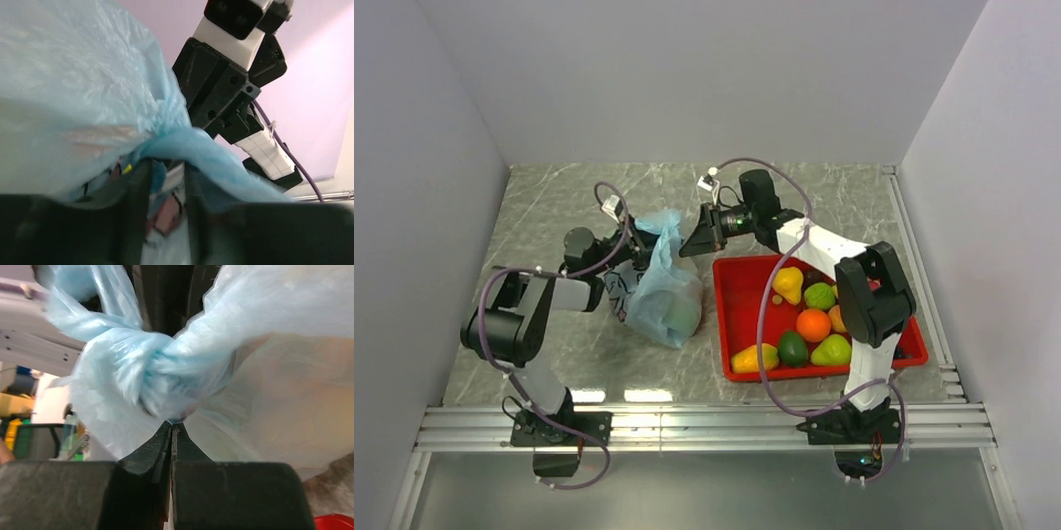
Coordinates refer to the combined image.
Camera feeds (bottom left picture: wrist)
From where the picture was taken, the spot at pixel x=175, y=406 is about 12.8 cm away.
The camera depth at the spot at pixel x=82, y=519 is 2.9 cm.
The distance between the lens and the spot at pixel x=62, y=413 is 191.8 cm.
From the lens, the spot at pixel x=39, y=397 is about 225.8 cm away.
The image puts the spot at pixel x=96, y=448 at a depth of 83.3 cm.
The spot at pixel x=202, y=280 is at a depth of 14.6 cm.
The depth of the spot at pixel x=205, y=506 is 3.0 cm.
